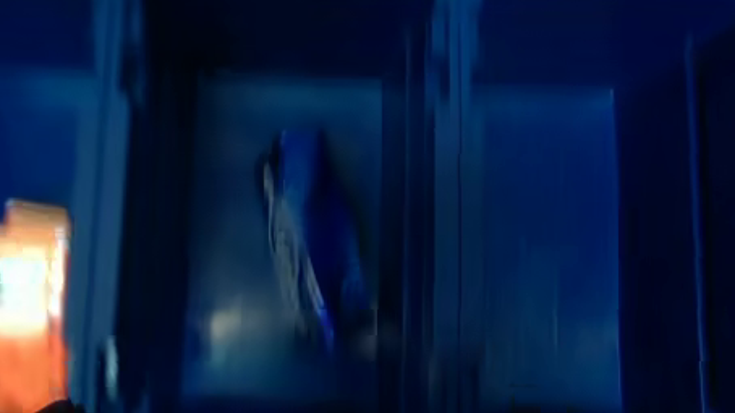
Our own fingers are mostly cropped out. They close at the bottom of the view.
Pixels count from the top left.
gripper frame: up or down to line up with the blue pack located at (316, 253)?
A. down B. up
A.

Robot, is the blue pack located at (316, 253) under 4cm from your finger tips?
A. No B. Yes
A.

